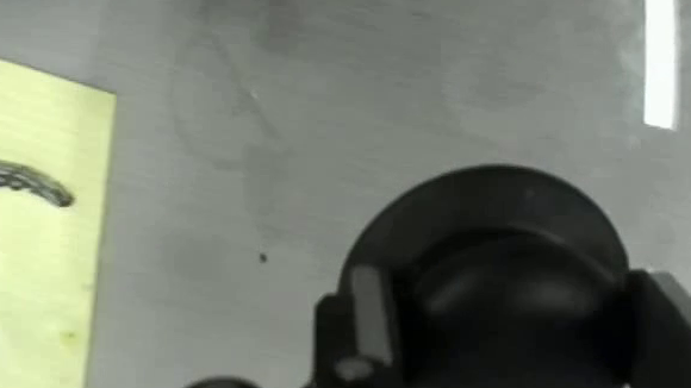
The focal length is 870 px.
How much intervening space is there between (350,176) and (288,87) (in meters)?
0.055

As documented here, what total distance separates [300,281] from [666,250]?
0.189 meters

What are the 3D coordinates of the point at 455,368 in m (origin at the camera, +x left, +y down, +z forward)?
(-0.020, 0.031, 0.156)

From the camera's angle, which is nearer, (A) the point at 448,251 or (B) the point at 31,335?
(A) the point at 448,251

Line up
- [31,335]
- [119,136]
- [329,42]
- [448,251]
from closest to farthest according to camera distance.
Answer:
1. [448,251]
2. [329,42]
3. [119,136]
4. [31,335]

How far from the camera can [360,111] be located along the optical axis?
1.410 feet

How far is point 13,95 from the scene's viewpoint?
0.461 meters

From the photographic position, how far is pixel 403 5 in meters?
0.406

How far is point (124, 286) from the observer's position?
502 mm

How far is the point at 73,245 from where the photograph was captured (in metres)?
0.497

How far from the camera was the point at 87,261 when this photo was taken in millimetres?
500

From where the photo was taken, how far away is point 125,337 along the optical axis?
1.686 ft

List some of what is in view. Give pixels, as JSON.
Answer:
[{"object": "lid", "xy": [441, 58]}]

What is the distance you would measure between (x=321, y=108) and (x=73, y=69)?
0.129 m

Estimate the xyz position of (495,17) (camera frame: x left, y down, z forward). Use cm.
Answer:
(-6.8, -8.0, 40.1)

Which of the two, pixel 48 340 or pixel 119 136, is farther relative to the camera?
pixel 48 340

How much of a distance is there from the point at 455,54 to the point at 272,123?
0.323 ft

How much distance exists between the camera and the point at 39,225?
495mm
